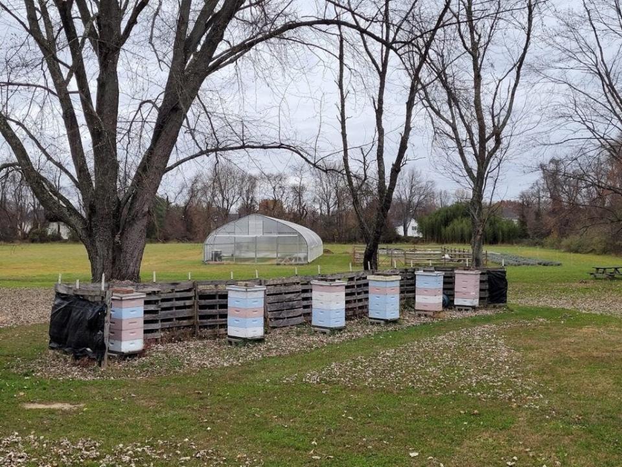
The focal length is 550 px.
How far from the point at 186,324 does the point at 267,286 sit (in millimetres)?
2071

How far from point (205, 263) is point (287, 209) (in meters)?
38.5

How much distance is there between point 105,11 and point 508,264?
1360 inches

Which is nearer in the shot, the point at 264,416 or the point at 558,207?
the point at 264,416

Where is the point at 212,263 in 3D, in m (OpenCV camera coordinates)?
(-7.05, 2.14, 39.53)

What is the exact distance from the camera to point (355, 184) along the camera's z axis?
13.5 meters

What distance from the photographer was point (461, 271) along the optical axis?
16.2 meters

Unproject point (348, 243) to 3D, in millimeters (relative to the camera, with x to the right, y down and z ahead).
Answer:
(4806, 1337, 71000)

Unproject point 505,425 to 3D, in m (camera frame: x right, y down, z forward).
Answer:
(2.18, 2.15, 6.18)

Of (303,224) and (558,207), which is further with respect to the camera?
(303,224)

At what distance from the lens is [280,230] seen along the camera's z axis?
39156 millimetres

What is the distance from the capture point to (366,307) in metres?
14.9

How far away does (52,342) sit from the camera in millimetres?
9820

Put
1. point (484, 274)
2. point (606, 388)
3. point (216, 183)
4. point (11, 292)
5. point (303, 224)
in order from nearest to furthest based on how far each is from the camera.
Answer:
point (606, 388), point (216, 183), point (484, 274), point (11, 292), point (303, 224)

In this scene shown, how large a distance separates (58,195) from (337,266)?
26430 mm

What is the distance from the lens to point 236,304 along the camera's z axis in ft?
35.8

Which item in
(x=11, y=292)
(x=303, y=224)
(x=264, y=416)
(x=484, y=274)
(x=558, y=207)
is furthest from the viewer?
(x=303, y=224)

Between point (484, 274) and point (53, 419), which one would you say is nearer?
point (53, 419)

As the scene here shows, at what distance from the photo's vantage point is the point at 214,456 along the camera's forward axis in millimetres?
5242

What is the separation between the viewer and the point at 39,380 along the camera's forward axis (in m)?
8.20

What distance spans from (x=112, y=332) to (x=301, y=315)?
16.2ft

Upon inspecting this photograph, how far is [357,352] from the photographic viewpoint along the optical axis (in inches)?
408

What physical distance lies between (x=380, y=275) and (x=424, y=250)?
32.4 meters
